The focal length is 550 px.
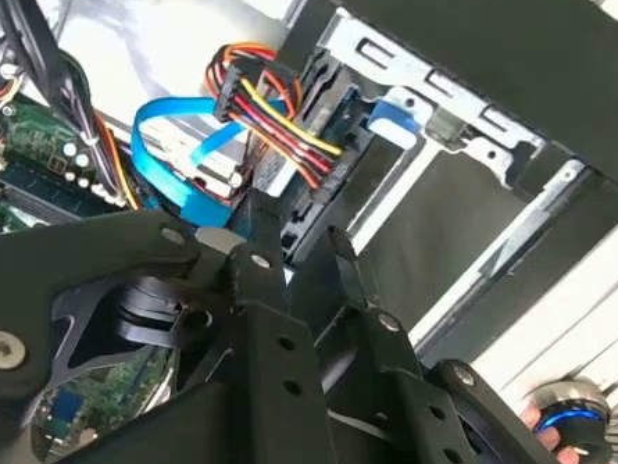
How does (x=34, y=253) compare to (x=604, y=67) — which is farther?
(x=604, y=67)

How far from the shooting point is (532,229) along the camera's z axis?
205 mm

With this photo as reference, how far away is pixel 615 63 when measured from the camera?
0.173 m

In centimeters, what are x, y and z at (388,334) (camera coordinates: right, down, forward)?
(1.8, 2.3, 12.4)

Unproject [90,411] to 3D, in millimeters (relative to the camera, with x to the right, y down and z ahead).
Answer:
(-188, 155, 451)

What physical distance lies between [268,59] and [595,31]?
0.102 meters

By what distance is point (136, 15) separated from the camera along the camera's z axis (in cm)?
32.3

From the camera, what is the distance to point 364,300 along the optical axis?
13.6 cm

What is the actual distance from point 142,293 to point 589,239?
0.162 m

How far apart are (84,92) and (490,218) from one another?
20.2cm

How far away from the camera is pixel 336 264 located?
14.4 centimetres

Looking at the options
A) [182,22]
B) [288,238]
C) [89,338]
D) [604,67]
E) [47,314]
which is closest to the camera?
[47,314]

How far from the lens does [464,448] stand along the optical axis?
9.0cm

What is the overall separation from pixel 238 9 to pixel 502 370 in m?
0.347

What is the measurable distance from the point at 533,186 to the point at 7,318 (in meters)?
0.174

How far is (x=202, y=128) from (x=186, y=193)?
0.190 m

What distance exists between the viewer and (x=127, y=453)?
2.61 inches

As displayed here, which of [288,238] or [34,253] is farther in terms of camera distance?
[288,238]

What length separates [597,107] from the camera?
0.588 ft

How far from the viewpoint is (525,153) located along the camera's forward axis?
195mm

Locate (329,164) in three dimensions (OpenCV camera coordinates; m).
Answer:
(0.007, -0.024, 0.205)

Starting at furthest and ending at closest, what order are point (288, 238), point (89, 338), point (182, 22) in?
1. point (182, 22)
2. point (288, 238)
3. point (89, 338)

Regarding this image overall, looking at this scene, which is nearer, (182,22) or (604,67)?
(604,67)
